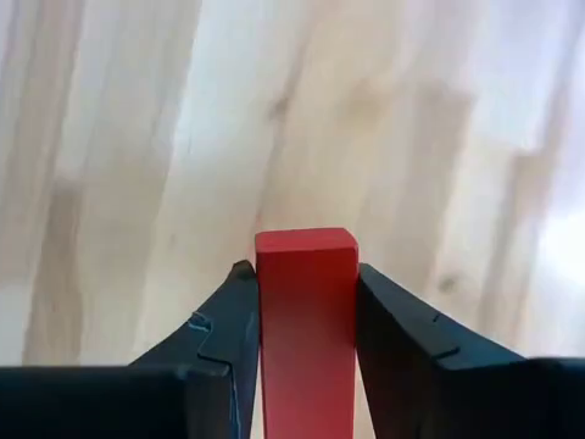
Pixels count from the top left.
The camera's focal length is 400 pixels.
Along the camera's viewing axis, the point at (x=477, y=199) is 7.9 in out.
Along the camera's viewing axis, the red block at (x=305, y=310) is 3.6 in out.
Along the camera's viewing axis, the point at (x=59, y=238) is 6.1 in out.
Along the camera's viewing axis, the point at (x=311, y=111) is 6.9 in out.
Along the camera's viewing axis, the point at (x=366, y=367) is 3.5 in out.
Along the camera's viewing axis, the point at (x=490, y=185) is 7.9 in out.
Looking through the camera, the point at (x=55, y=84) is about 5.9 in away.
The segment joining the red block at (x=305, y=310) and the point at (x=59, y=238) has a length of 4.6 in.
